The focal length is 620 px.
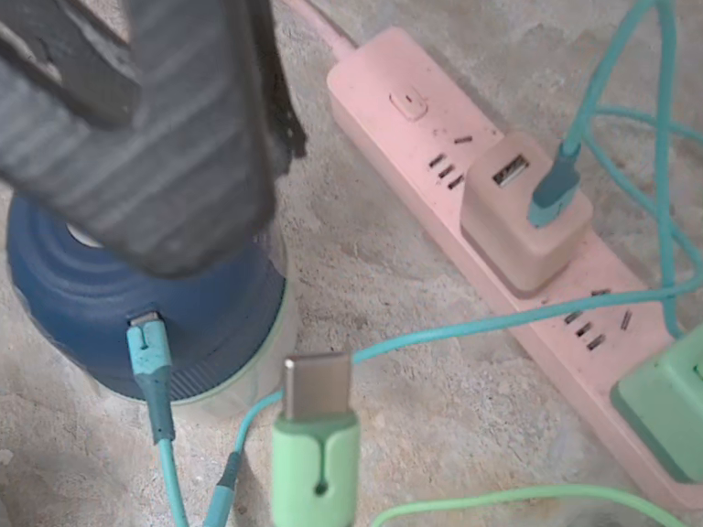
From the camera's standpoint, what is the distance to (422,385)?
10.74 inches

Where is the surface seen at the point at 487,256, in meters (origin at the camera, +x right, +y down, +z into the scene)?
(0.053, 0.000, 0.254)

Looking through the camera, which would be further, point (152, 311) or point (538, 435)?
point (538, 435)

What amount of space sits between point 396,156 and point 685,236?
0.133 metres

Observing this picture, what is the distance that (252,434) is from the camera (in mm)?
270

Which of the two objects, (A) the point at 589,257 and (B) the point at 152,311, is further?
(A) the point at 589,257

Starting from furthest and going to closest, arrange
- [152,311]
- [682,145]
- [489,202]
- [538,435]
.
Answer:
[682,145] > [538,435] > [489,202] > [152,311]

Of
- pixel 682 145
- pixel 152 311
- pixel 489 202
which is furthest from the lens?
pixel 682 145

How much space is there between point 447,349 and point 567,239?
0.261ft

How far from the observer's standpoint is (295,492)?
92 millimetres

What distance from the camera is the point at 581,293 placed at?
256 mm

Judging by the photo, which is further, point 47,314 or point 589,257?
point 589,257

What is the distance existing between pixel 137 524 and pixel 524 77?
0.277 m

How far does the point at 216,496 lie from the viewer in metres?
0.240

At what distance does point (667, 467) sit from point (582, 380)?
41 millimetres

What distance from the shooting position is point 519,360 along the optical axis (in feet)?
0.901

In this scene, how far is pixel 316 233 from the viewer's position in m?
0.307

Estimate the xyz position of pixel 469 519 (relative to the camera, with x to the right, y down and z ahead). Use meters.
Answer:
(0.049, 0.101, 0.249)

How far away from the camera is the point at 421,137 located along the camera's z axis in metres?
0.290

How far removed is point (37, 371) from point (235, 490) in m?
0.116

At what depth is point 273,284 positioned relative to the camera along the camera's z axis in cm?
21.5

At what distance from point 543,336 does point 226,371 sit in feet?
0.416

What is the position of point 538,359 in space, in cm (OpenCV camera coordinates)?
(7.7, 3.9, 26.1)
